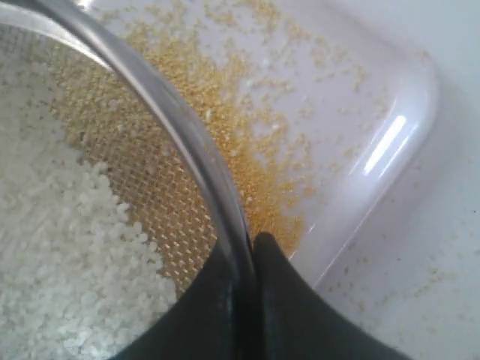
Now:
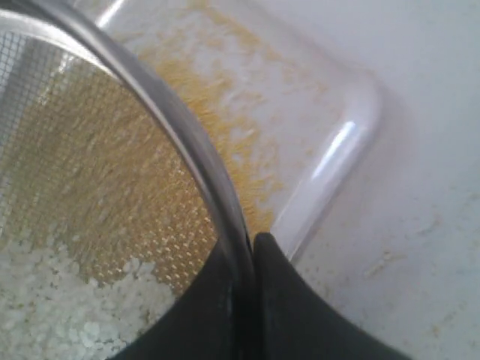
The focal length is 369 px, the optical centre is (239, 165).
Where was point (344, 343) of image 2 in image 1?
on the gripper
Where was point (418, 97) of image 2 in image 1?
out of view
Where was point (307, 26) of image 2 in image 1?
out of view
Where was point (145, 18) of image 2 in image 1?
out of view
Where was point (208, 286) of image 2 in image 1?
on the gripper
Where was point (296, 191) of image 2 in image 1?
[335, 196]
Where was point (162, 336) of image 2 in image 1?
on the gripper
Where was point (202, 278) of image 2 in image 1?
on the gripper
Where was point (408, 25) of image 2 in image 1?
out of view
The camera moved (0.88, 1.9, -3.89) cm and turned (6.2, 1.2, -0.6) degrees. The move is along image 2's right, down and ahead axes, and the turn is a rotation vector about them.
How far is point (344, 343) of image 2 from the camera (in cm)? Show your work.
Match in image 1: it moves with the camera, so can't triangulate
Estimated depth: about 6.0 cm
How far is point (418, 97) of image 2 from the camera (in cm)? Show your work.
Match in image 1: out of view, so can't triangulate
Estimated depth: about 20.8 cm
